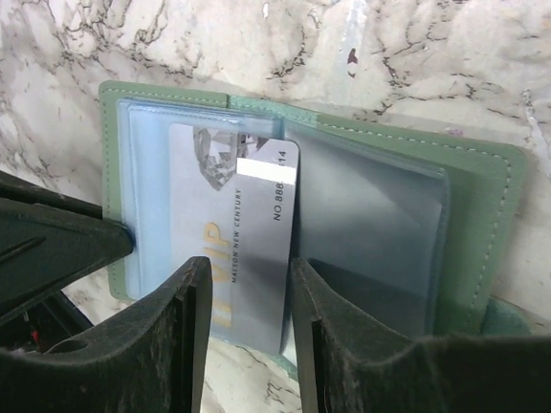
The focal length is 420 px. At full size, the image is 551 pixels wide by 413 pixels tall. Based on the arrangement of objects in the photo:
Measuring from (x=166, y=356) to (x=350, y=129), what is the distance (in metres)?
0.085

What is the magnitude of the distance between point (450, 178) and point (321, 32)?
60mm

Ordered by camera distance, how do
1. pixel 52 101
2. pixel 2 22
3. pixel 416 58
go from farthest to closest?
pixel 2 22 → pixel 52 101 → pixel 416 58

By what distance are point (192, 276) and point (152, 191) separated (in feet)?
0.212

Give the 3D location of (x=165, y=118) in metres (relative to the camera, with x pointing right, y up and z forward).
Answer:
(-0.042, 0.034, 0.158)

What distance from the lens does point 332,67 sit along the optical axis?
13.2 cm

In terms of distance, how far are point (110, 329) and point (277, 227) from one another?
7.6 cm

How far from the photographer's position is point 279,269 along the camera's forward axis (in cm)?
15.2

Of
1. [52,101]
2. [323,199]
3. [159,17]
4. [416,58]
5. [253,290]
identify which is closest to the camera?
[416,58]

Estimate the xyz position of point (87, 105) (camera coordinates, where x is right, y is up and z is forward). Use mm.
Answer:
(-109, 59, 238)

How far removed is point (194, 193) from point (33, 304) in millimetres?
89

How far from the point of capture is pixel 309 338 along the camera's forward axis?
88 mm

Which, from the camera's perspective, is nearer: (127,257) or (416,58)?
(416,58)

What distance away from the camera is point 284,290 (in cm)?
15.4

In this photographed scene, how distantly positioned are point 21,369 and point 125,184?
0.148m

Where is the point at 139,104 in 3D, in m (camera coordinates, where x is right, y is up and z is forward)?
(-0.054, 0.040, 0.164)

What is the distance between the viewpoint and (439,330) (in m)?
0.124

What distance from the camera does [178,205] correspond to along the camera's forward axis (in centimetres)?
16.6

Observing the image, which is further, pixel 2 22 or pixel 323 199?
pixel 2 22

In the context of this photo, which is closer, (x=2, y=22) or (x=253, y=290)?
(x=253, y=290)

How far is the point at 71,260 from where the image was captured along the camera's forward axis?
0.177 m

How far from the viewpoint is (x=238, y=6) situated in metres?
0.152

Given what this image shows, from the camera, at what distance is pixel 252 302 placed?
162mm
